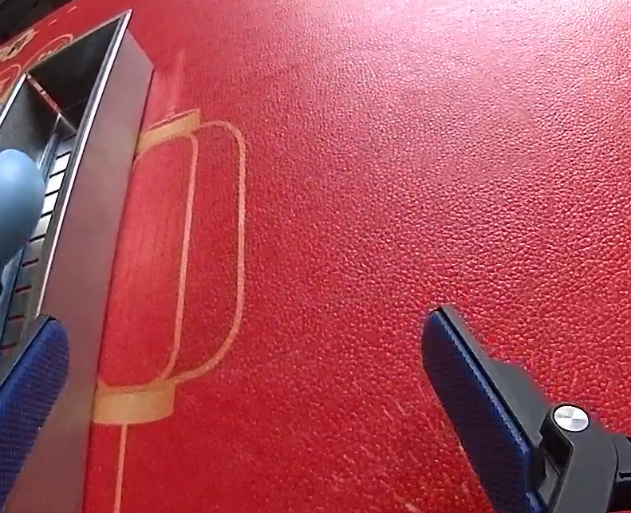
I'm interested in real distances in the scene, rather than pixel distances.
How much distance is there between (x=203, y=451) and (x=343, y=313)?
61mm

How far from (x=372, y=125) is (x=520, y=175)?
6.4 centimetres

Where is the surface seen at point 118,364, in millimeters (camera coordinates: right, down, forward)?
(-71, 41, 169)

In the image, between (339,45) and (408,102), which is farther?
(339,45)

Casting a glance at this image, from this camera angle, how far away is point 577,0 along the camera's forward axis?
0.604 feet

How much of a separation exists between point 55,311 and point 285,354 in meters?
0.08

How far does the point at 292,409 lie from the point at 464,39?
0.17 meters

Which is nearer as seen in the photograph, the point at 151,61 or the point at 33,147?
the point at 33,147

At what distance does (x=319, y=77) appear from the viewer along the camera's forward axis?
0.22 metres

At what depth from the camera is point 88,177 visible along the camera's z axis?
18.6 centimetres

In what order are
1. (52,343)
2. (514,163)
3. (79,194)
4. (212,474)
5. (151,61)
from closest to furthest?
(52,343), (212,474), (514,163), (79,194), (151,61)

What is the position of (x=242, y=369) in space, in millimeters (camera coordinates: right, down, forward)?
(-22, 36, 153)

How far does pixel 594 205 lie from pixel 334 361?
0.09m

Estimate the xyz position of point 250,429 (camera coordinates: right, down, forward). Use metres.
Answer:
(-0.018, 0.052, 0.141)

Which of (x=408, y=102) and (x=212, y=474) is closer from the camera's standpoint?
(x=212, y=474)

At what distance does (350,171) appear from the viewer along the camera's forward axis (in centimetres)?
18.1

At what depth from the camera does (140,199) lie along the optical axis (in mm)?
216

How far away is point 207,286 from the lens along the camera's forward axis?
0.17 metres

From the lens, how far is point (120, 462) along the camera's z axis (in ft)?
0.48

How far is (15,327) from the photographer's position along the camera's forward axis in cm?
19.8

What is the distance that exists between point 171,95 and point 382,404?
20.4 cm

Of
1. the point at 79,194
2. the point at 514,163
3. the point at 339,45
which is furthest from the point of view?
the point at 339,45

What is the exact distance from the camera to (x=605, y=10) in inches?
6.91
